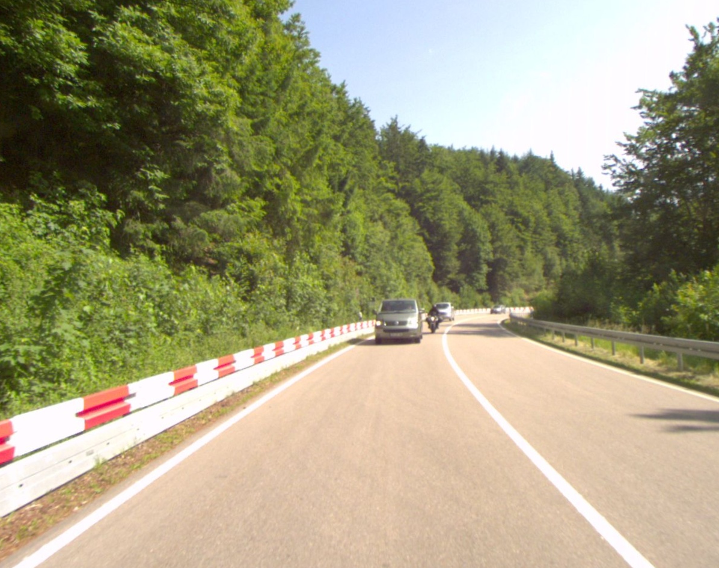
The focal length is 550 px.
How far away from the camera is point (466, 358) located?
55.4 feet

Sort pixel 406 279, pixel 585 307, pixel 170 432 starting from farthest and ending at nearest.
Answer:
pixel 406 279
pixel 585 307
pixel 170 432

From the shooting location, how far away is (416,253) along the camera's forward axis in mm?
70157

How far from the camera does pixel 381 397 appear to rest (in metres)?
9.98

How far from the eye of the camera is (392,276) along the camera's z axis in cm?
5670

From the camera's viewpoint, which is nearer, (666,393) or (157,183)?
(666,393)

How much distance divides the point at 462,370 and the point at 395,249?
53709 mm

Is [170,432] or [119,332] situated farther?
[119,332]

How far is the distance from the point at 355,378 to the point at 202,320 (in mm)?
3984

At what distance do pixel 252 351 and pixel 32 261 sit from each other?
5218 mm

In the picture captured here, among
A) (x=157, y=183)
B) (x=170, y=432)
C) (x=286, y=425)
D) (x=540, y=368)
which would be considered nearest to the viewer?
(x=170, y=432)

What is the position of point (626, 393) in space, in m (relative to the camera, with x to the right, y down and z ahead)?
(4.99, 2.06, 9.94)

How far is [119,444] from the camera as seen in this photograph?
5.94 meters

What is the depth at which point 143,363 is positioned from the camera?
33.1 ft

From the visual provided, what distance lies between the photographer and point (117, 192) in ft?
51.1

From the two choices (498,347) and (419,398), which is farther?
(498,347)

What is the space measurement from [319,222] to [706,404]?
24.7 m

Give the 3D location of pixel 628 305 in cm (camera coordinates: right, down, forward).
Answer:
(1546, 125, 3091)

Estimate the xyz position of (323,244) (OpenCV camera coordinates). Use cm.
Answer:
(-215, -237, 3394)

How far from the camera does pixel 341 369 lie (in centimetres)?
1474

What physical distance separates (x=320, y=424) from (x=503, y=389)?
4296 millimetres

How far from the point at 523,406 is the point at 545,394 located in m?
1.40

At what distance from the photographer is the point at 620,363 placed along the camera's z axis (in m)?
14.5
